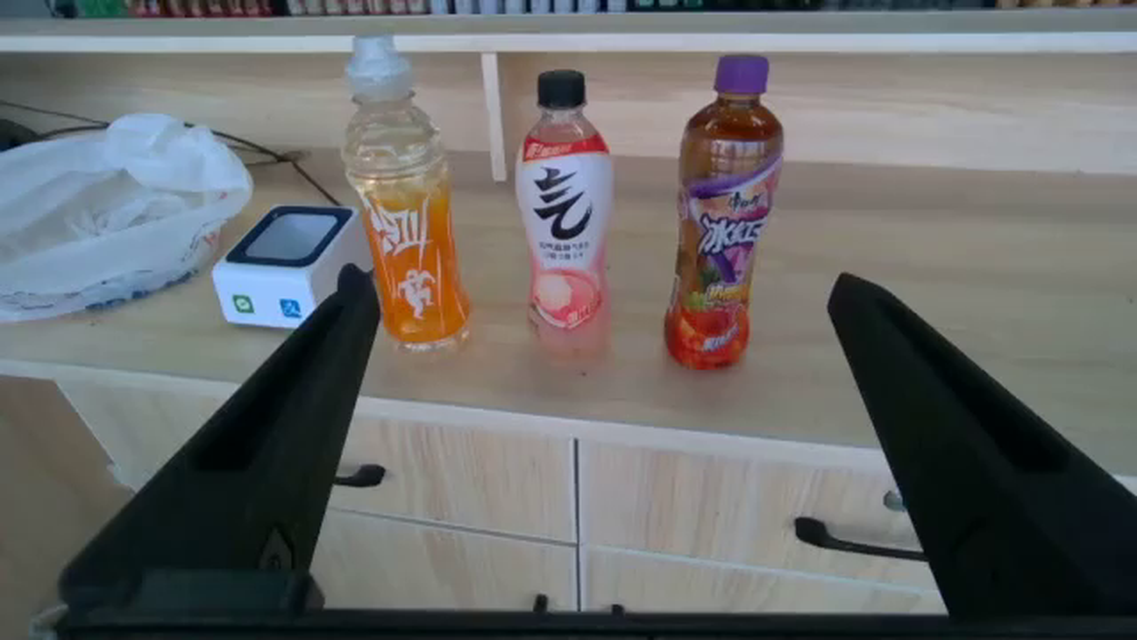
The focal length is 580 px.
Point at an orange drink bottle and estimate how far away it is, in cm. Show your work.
Position in the image: (407, 203)
Opposite edges: (362, 38), (442, 345)
Size in pixels = sqrt((442 - 362)^2 + (345 - 38)^2) = 317 px
True size: about 21.6 cm
Distance = focal length * true size / size in pixels = 580 * 21.6 / 317 = 39.5 cm
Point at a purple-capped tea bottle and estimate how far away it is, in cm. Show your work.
Position in the image: (727, 217)
Opposite edges: (679, 208), (768, 217)
Size in pixels = sqrt((768 - 679)^2 + (217 - 208)^2) = 89 px
True size: about 5.1 cm
Distance = focal length * true size / size in pixels = 580 * 5.1 / 89 = 33.2 cm
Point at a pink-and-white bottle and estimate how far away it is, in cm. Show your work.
Position in the image: (564, 217)
Opposite edges: (564, 70), (564, 333)
Size in pixels = 333 - 70 = 263 px
True size: about 17.4 cm
Distance = focal length * true size / size in pixels = 580 * 17.4 / 263 = 38.4 cm
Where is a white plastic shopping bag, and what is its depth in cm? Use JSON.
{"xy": [98, 212], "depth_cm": 66.5}
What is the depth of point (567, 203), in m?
0.344
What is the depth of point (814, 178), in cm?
69.0
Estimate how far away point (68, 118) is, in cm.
90.4
